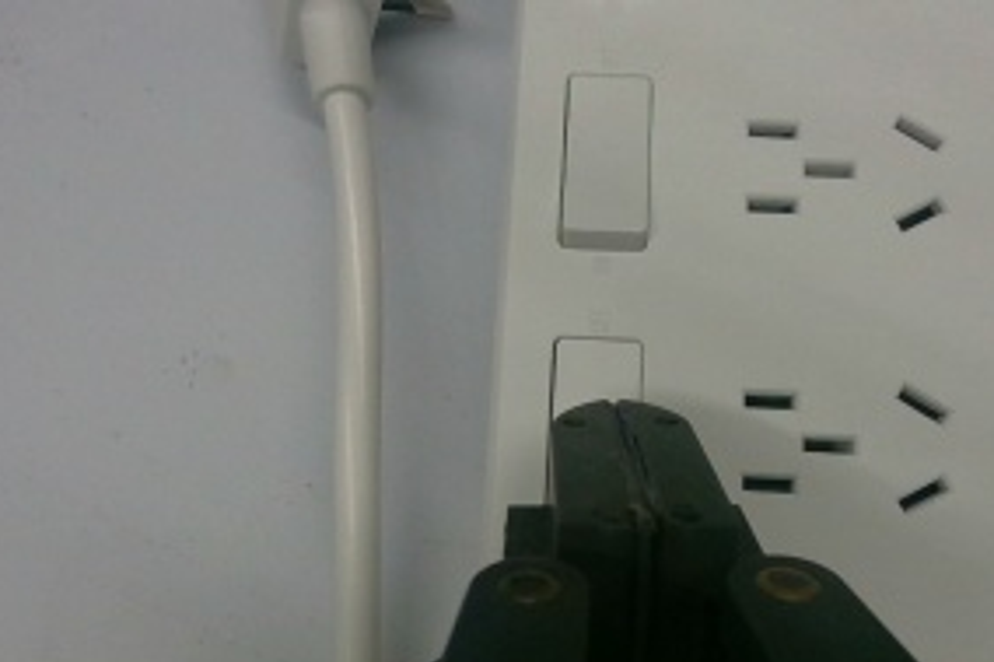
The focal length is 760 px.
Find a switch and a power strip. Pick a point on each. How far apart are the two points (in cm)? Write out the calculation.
Switch: at (607, 99), depth ≈ 12.2 cm
Power strip: at (775, 271), depth ≈ 11.7 cm
Offset in the image plane ≈ 3.8 cm
Depth offset = 12.2 - 11.7 = 0.5 cm
Distance = sqrt(offset in the image plane^2 + depth offset^2) = sqrt(3.8^2 + 0.5^2) = 3.8 cm
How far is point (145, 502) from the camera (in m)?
0.141
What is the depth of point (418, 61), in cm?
15.1
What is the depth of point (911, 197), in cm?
11.8
